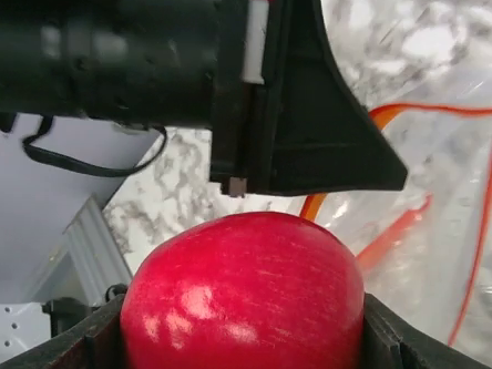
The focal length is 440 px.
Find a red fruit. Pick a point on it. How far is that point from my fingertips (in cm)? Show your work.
Where the fingertips would meet: pixel (243, 300), depth ≈ 14.9 cm
Red fruit: pixel (243, 310), depth ≈ 10.3 cm
Forward = object depth - fingertip depth = 10.3 - 14.9 = -4.6 cm
Right of the fingertips ≈ 0.2 cm
Down from the fingertips ≈ -0.3 cm
Distance = √(forward² + right² + down²) = √((-4.6)² + 0.2² + (-0.3)²) = 4.6 cm
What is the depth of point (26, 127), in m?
0.595
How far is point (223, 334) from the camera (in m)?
0.102
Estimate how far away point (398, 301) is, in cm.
39.3
